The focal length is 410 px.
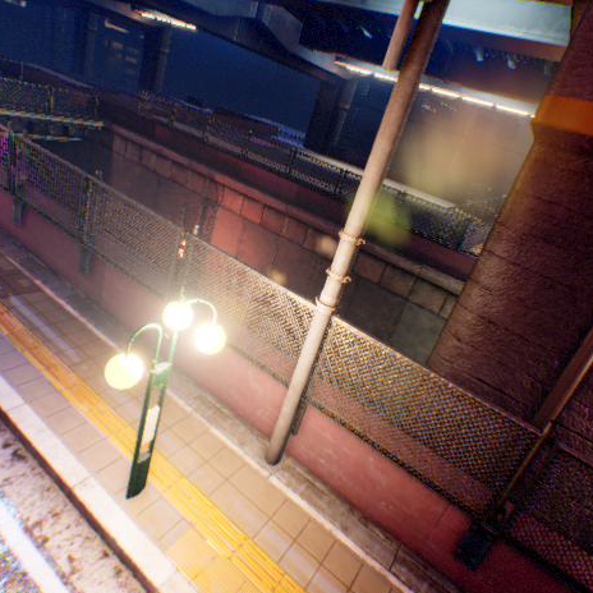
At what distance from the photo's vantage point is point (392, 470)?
15.7ft

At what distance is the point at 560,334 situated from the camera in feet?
16.0

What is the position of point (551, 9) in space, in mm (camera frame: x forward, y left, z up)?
(11259, -7457, 8414)

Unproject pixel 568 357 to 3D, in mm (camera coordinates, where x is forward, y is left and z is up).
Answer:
(4881, -3207, -693)

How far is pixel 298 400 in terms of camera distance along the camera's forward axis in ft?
16.3

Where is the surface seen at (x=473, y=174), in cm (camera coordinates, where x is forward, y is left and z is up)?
(4421, -1962, 1367)

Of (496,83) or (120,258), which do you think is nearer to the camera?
(120,258)

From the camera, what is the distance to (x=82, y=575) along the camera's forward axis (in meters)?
3.99

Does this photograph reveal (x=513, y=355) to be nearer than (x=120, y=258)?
Yes

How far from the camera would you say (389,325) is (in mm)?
15914

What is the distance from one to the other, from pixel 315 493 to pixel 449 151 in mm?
44935

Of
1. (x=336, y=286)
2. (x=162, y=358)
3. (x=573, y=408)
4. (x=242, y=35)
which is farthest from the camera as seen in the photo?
(x=242, y=35)

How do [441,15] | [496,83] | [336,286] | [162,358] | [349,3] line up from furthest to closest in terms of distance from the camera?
[496,83] > [349,3] > [162,358] > [336,286] > [441,15]

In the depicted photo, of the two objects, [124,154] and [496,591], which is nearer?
[496,591]

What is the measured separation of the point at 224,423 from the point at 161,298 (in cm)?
198

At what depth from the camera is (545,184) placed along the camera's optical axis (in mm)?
4570

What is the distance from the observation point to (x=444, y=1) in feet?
10.3

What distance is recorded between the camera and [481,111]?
40.9 m

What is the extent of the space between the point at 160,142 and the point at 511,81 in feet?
62.7

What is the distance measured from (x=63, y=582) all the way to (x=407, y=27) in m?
5.71

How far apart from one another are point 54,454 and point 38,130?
895 inches

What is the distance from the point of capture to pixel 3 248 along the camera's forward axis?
316 inches

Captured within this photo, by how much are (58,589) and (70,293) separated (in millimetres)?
4782
